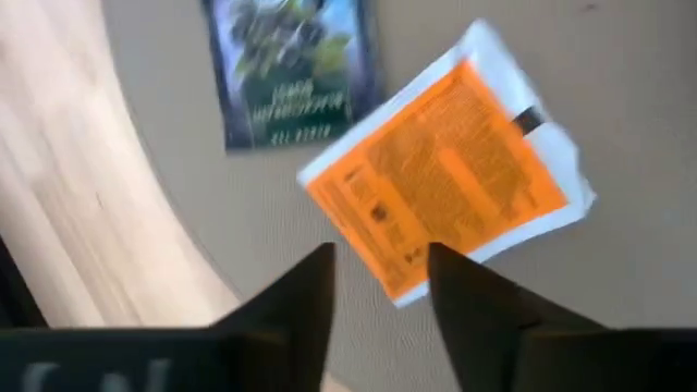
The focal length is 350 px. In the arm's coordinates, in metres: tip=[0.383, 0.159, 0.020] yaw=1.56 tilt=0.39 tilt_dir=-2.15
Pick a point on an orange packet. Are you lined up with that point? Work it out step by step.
Orange packet: pixel (447, 179)
Where the gripper would land: (396, 245)
Offset right in the image ≈ 0.017 m
Offset up in the image ≈ 0.024 m
Image right, in the arm's axes = (cos(yaw), sin(yaw)) = (cos(1.56), sin(1.56)) = (0.011, 1.000)
Image up, in the arm's axes = (-sin(yaw), cos(yaw)) = (-1.000, 0.011)
Move = offset right * image right + offset up * image up = 0.017 * (0.011, 1.000) + 0.024 * (-1.000, 0.011) = (-0.024, 0.017) m
New position = tip + move = (0.383, 0.159) + (-0.024, 0.017) = (0.359, 0.176) m
Distance to move = sqrt((-0.024)^2 + 0.017^2) = 0.029 m
Lined up (within 0.02 m)? 0.029 >= 0.02, so no
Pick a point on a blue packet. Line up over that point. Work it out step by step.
Blue packet: pixel (291, 66)
Where the gripper would land: (396, 245)
Offset right in the image ≈ -0.041 m
Offset up in the image ≈ 0.065 m
Image right, in the arm's axes = (cos(yaw), sin(yaw)) = (cos(1.56), sin(1.56)) = (0.011, 1.000)
Image up, in the arm's axes = (-sin(yaw), cos(yaw)) = (-1.000, 0.011)
Move = offset right * image right + offset up * image up = -0.041 * (0.011, 1.000) + 0.065 * (-1.000, 0.011) = (-0.065, -0.040) m
New position = tip + move = (0.383, 0.159) + (-0.065, -0.040) = (0.318, 0.119) m
Distance to move = sqrt((-0.065)^2 + (-0.040)^2) = 0.076 m
Already lined up (within 0.02 m)? 0.076 >= 0.02, so no
